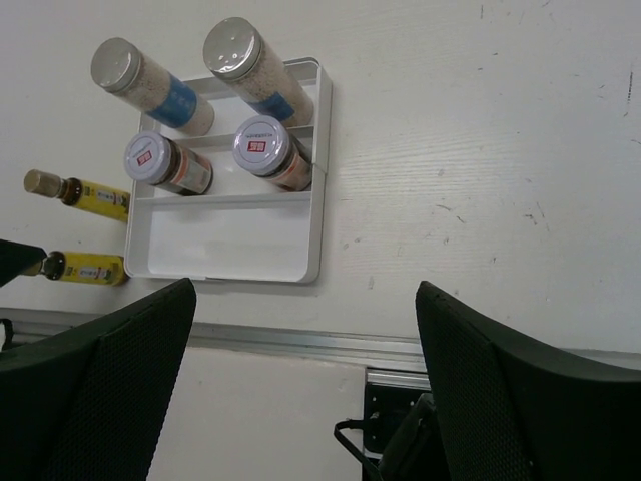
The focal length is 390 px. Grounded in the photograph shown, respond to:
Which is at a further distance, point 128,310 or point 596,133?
point 596,133

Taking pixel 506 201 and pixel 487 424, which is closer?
pixel 487 424

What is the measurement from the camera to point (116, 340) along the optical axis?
94 mm

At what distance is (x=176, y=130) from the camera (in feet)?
1.722

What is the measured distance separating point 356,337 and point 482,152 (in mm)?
245

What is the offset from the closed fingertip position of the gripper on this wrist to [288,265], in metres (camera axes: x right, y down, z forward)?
(-0.033, 0.006, 0.332)

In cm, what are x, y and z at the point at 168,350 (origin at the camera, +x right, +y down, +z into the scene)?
(-4.9, 3.3, 12.5)

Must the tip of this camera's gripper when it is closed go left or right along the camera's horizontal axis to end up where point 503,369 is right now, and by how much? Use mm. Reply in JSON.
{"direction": "right", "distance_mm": 43}

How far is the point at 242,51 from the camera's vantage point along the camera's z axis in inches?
14.16

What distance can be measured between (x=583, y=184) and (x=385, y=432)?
1.056 feet

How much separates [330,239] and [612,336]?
0.295 metres

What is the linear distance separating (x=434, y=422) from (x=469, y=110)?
32.6 cm

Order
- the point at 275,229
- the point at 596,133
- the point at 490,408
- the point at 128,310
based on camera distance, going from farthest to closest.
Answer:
the point at 275,229
the point at 596,133
the point at 128,310
the point at 490,408

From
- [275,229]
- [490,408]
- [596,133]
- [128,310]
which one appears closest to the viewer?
[490,408]

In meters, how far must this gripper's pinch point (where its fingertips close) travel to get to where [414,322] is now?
0.300

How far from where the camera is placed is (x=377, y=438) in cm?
41.5

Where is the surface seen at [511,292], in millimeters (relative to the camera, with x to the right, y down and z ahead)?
(192, 46, 392)

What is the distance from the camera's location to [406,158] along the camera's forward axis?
44.9 cm

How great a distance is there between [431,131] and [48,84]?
687 mm

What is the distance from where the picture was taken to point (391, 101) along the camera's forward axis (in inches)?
18.30

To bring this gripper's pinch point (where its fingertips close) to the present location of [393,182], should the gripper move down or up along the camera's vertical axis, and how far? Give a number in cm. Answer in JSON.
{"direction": "up", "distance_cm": 9.0}

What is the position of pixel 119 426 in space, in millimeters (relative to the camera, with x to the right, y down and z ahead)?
(-49, 44, 95)

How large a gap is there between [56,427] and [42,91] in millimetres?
840

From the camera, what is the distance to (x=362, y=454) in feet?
1.279

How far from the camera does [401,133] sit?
455 mm

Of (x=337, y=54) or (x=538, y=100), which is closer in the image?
(x=538, y=100)

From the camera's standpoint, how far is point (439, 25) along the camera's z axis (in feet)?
1.496
